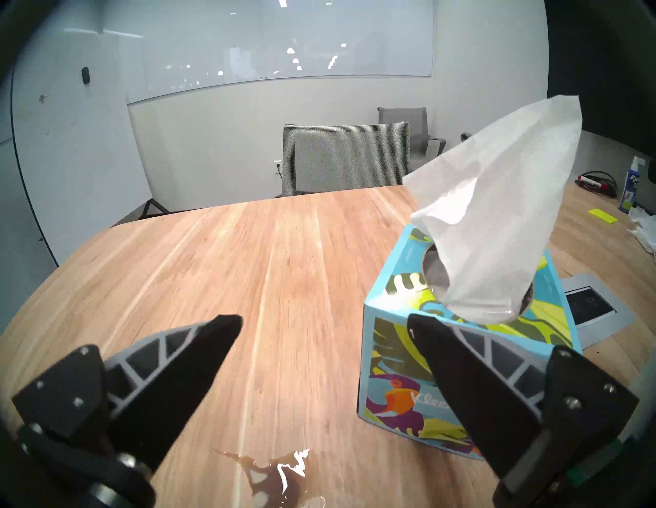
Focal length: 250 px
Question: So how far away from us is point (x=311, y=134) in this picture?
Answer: Somewhere near 86.2 centimetres.

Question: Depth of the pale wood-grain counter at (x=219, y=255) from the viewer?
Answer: The camera is 43.5 centimetres from the pale wood-grain counter at (x=219, y=255).

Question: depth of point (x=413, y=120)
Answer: 204.4 centimetres, roughly.

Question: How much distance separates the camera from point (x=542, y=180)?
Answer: I'd estimate 9.4 centimetres.

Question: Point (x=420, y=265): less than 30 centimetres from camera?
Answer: yes

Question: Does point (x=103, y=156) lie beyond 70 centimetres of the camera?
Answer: yes

